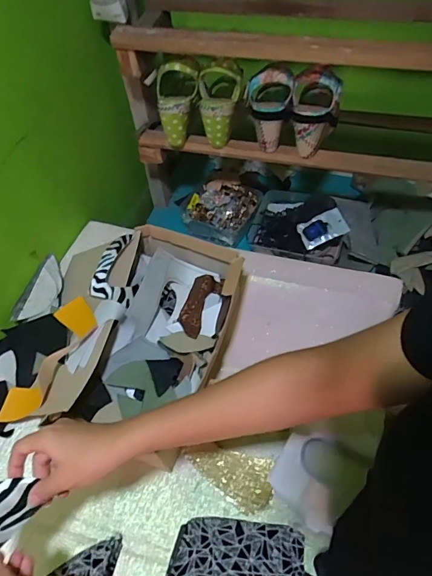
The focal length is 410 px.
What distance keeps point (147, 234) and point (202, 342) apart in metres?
0.210

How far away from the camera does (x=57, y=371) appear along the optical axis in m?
0.610

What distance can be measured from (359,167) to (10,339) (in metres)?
0.688

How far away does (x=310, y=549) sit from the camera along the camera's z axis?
504 mm

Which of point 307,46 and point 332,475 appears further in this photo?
point 307,46

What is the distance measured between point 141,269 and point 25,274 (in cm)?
20.0

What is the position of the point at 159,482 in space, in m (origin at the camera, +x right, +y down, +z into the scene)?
(-0.077, 0.263, 0.553)

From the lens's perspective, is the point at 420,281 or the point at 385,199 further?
the point at 385,199

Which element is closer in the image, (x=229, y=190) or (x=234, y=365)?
(x=234, y=365)

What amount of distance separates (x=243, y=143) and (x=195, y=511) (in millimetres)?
647

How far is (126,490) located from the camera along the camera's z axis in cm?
55.0

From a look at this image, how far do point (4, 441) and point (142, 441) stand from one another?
32.4 centimetres

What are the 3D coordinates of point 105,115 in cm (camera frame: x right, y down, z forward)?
(-24.4, -38.0, 90.4)

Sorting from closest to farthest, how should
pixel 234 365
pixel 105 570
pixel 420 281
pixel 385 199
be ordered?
pixel 105 570
pixel 234 365
pixel 420 281
pixel 385 199

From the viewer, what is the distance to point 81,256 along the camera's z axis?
775 mm

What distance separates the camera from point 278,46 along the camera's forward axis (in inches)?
25.29

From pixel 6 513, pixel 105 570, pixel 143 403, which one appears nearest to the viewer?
pixel 6 513

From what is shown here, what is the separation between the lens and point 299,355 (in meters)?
0.406

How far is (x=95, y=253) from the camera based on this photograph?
0.773 meters

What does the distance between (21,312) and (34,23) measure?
48.9 cm

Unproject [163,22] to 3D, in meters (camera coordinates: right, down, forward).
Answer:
(-0.110, -0.558, 0.859)

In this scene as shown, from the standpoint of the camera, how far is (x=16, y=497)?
0.403 meters

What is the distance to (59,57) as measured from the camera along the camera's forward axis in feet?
2.488
